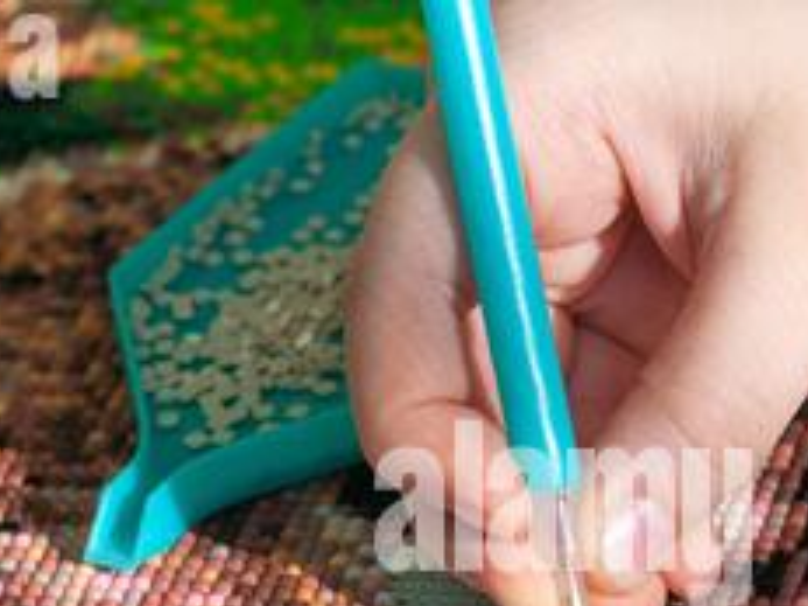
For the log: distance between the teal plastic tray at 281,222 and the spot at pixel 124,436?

0.049 m

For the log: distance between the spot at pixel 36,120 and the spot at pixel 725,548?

0.160 m

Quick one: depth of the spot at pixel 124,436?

0.541 m

